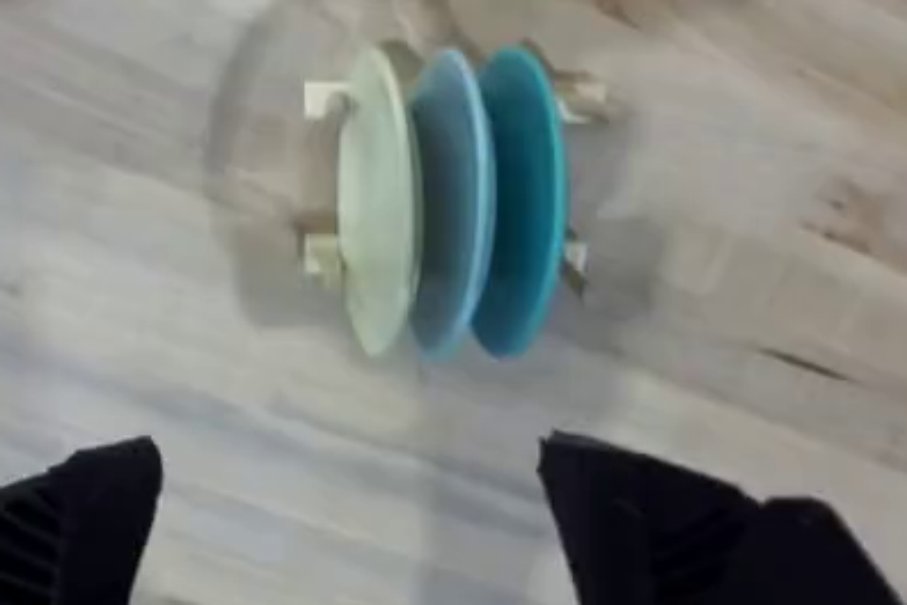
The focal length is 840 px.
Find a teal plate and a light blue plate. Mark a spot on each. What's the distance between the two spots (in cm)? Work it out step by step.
Teal plate: at (523, 198), depth ~ 27.4 cm
Light blue plate: at (450, 198), depth ~ 27.7 cm
Offset in the image plane ~ 2.4 cm
Depth offset = 27.7 - 27.4 = 0.3 cm
Distance = sqrt(offset in the image plane**2 + depth offset**2) = sqrt(2.4**2 + 0.3**2) = 2.4 cm
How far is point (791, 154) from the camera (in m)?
0.372
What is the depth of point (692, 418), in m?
0.429
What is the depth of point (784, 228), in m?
0.387
